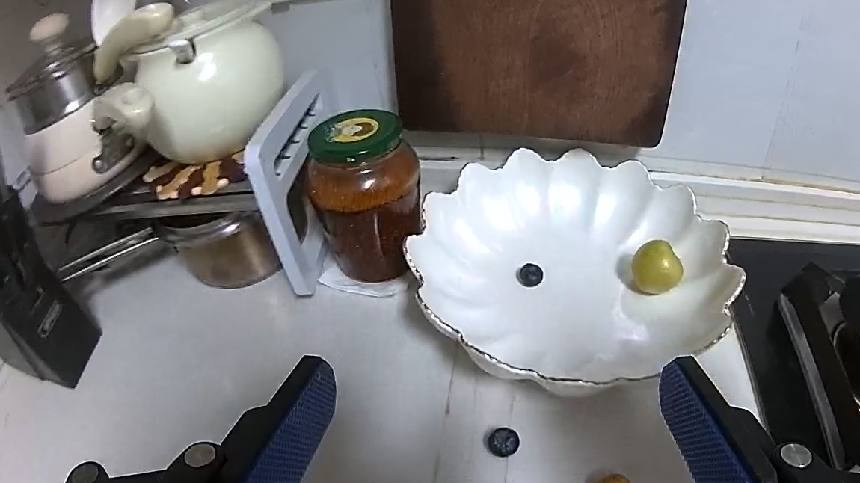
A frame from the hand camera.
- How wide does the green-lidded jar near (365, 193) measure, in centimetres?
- approximately 9.6 centimetres
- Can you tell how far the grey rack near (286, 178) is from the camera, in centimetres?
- approximately 35.1 centimetres
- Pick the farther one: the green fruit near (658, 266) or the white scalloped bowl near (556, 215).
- the white scalloped bowl
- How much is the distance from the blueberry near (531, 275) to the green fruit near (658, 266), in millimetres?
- approximately 115 millimetres
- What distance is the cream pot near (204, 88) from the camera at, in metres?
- approximately 0.309 metres
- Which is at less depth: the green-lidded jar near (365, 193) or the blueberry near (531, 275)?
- the green-lidded jar
